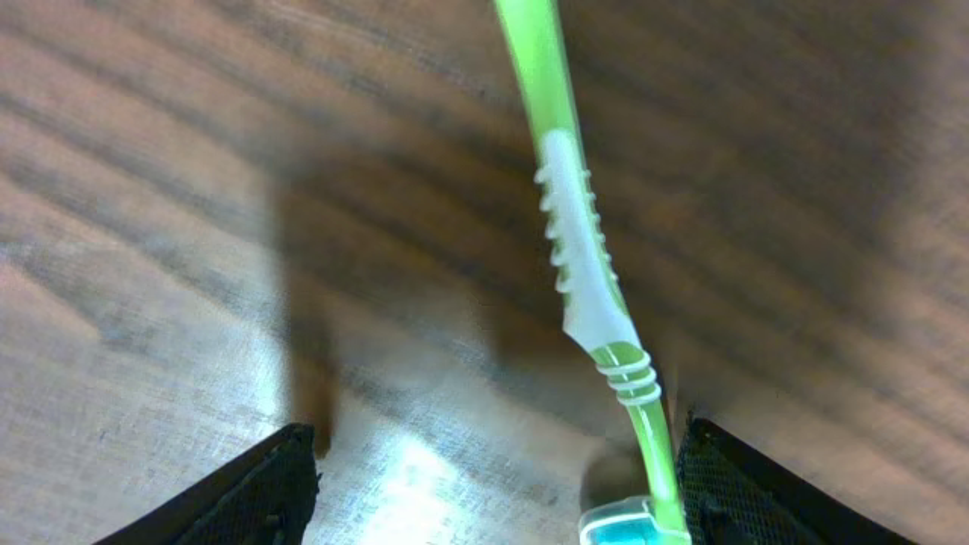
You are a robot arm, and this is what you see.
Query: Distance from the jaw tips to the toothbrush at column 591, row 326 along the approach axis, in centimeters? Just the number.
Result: 0.8
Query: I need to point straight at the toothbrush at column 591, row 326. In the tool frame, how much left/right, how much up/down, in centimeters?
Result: right by 2.0, up by 2.3
